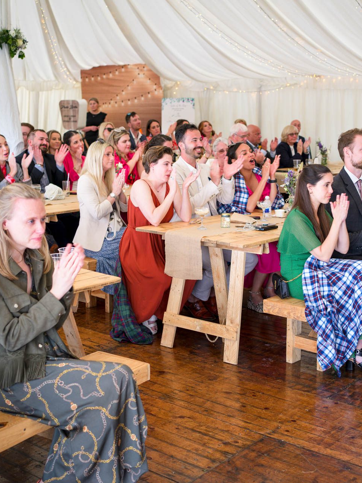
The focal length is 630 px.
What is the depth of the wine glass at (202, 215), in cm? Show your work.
Edges: (202, 207), (202, 229)
Physical size ≈ 15.2 cm
Size in pixels = 229 - 207 = 22 px
Depth = focal length × physical size / size in pixels = 630 × 15.2 / 22 = 435.3 cm
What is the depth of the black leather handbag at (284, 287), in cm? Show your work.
Edges: (272, 276), (301, 276)
Physical size ≈ 17.9 cm
Size in pixels = 301 - 272 = 29 px
Depth = focal length × physical size / size in pixels = 630 × 17.9 / 29 = 388.9 cm
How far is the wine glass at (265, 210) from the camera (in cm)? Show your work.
Edges: (260, 201), (267, 223)
Physical size ≈ 17.8 cm
Size in pixels = √((267 - 260)² + (223 - 201)²) = 23 px
Depth = focal length × physical size / size in pixels = 630 × 17.8 / 23 = 487.6 cm
